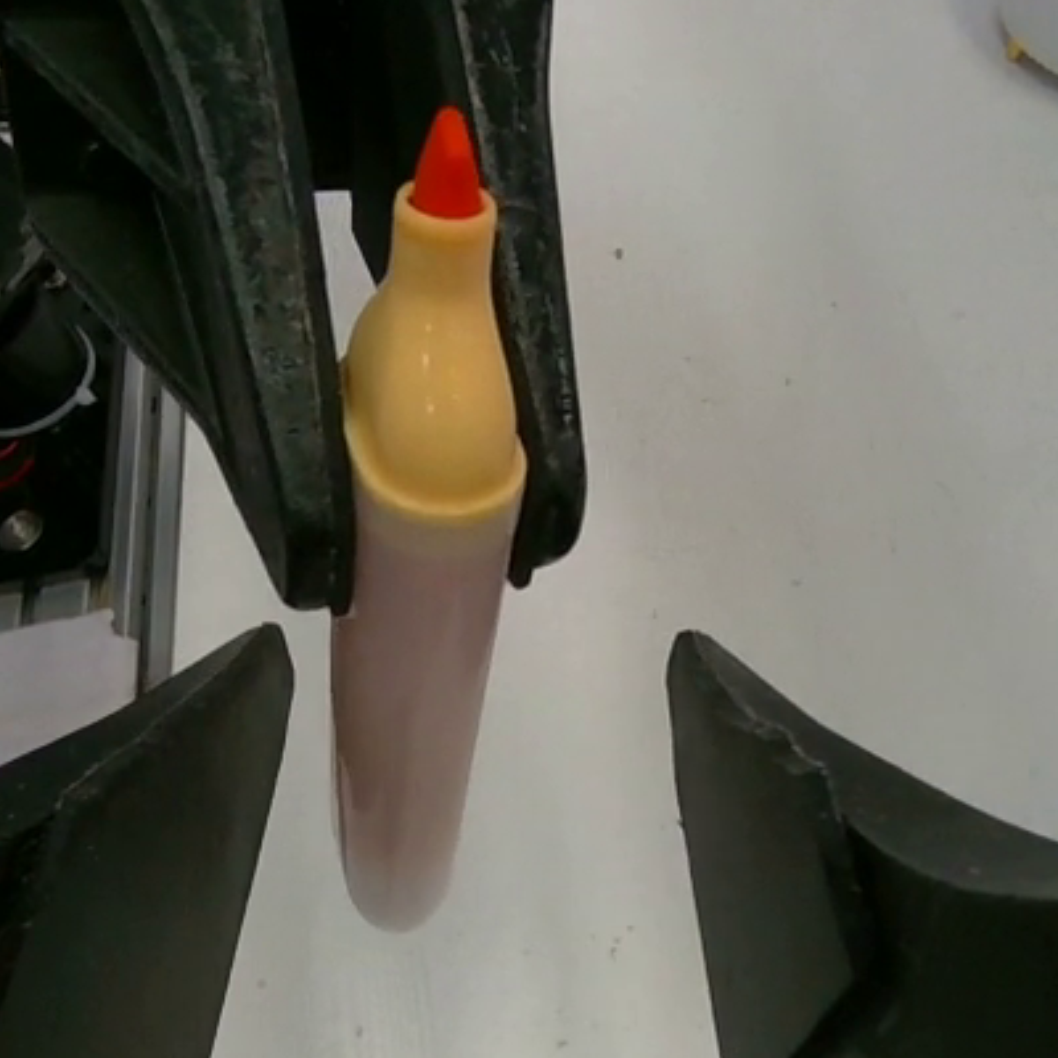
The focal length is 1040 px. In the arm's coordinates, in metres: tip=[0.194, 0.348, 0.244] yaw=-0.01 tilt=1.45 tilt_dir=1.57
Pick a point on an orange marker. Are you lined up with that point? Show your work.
Orange marker: at (429, 398)
Where the gripper would land if lowered straight down: (478, 654)
Offset right in the picture ≈ 0.007 m, after correcting for the viewing angle (in raw pixels, the point is left of the landing spot)
Offset up in the picture ≈ -0.015 m, after correcting for the viewing angle (in raw pixels, the point is above the landing spot)
Picture right, in the arm's axes = (cos(yaw), sin(yaw)) = (cos(-0.01), sin(-0.01)) = (1.000, -0.010)
Picture up, in the arm's axes = (-sin(yaw), cos(yaw)) = (0.010, 1.000)
Move = offset right * picture right + offset up * picture up = 0.007 * (1.000, -0.010) + (-0.015) * (0.010, 1.000) = (0.007, -0.015) m
Goal = tip + move = (0.194, 0.348) + (0.007, -0.015) = (0.201, 0.333) m
Length of the move = sqrt(0.007^2 + (-0.015)^2) = 0.017 m
Lined up (within 0.02 m)? 0.017 < 0.02, so yes
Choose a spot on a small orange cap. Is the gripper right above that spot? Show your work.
Small orange cap: at (448, 178)
Where the gripper would land if lowered straight down: (478, 654)
Offset right in the picture ≈ 0.010 m, after correcting for the viewing angle (in raw pixels, the point is left of the landing spot)
Offset up in the picture ≈ -0.007 m, after correcting for the viewing angle (in raw pixels, the point is above the landing spot)
Picture right, in the arm's axes = (cos(yaw), sin(yaw)) = (cos(-0.01), sin(-0.01)) = (1.000, -0.010)
Picture up, in the arm's axes = (-sin(yaw), cos(yaw)) = (0.010, 1.000)
Move = offset right * picture right + offset up * picture up = 0.010 * (1.000, -0.010) + (-0.007) * (0.010, 1.000) = (0.010, -0.007) m
Goal = tip + move = (0.194, 0.348) + (0.010, -0.007) = (0.204, 0.341) m
Length of the move = sqrt(0.010^2 + (-0.007)^2) = 0.012 m
Lined up (within 0.02 m)? 0.012 < 0.02, so yes
